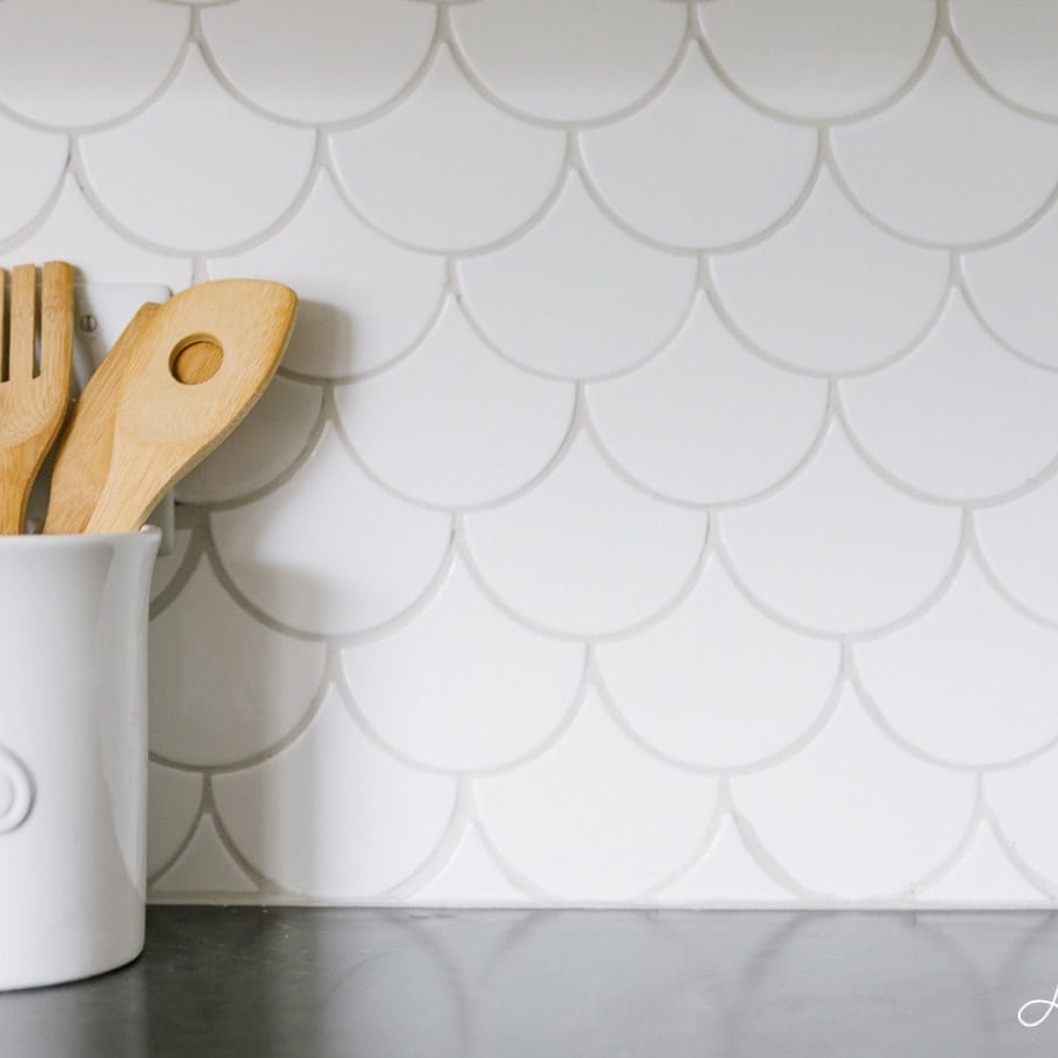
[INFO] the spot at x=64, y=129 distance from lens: 96.2 cm
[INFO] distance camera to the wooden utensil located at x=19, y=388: 93.7 cm
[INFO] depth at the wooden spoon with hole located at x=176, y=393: 92.3 cm
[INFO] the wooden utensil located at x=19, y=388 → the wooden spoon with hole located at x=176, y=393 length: 7.3 cm
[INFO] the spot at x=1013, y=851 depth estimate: 96.6 cm
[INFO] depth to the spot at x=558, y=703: 96.2 cm
